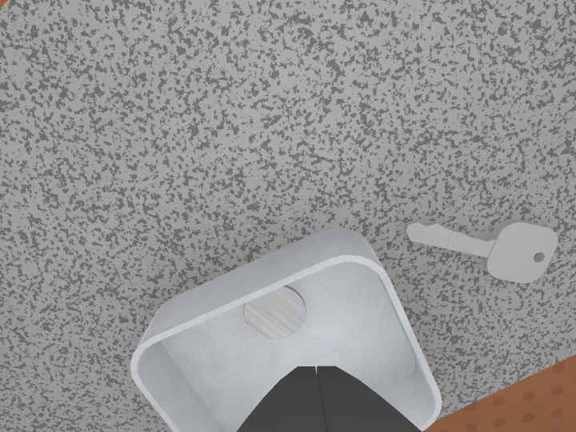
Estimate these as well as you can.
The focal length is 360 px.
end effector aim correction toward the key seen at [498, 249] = 6.8 centimetres right; 3.3 centimetres up
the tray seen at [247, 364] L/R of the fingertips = Left
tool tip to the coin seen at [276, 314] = 3.0 centimetres
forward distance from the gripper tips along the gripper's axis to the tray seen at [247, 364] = 2.8 centimetres
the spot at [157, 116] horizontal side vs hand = Left
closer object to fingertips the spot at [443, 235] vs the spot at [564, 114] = The spot at [443, 235]
